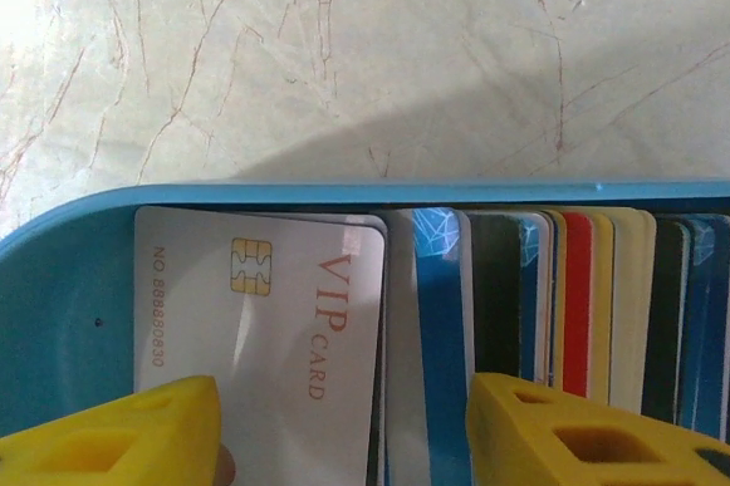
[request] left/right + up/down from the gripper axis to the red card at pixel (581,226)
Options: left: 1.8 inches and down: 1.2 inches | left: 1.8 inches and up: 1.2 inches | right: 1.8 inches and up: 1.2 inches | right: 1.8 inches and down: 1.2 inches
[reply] right: 1.8 inches and up: 1.2 inches
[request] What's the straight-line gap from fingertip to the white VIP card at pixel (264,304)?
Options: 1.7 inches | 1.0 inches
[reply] 1.0 inches
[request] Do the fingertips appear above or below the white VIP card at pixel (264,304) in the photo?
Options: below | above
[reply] below
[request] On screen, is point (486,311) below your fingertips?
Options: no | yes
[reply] no
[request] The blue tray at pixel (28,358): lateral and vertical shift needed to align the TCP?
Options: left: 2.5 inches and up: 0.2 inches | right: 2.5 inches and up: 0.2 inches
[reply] left: 2.5 inches and up: 0.2 inches
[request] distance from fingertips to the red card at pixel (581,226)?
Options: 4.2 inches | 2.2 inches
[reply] 2.2 inches
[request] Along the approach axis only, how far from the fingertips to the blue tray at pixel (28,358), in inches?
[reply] 0.3 inches
